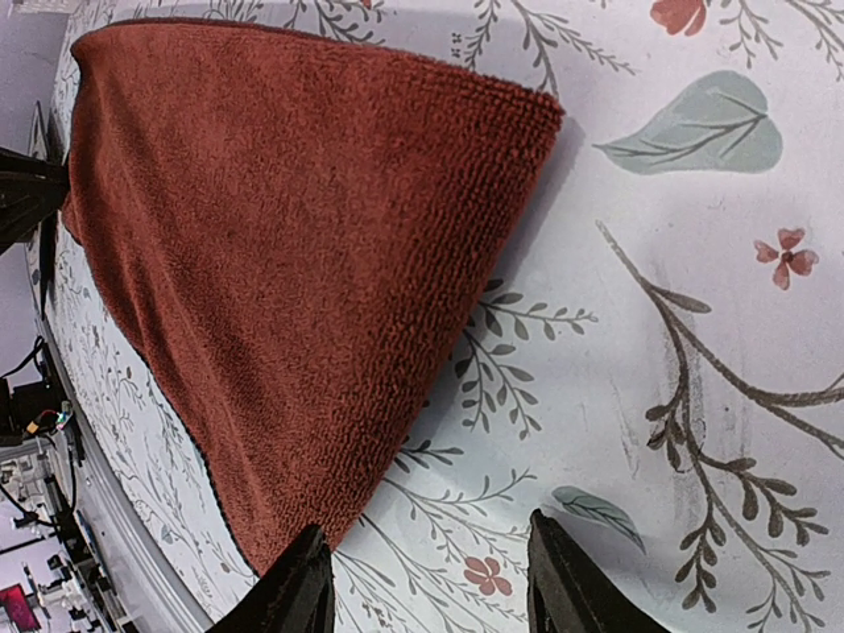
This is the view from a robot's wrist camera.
Taking the rust-red towel at (294, 207) as reference, the flowered table cover at (640, 385) appears on the right side in the photo.
The vertical direction in the picture that takes the flowered table cover at (640, 385) to the rust-red towel at (294, 207) is up.
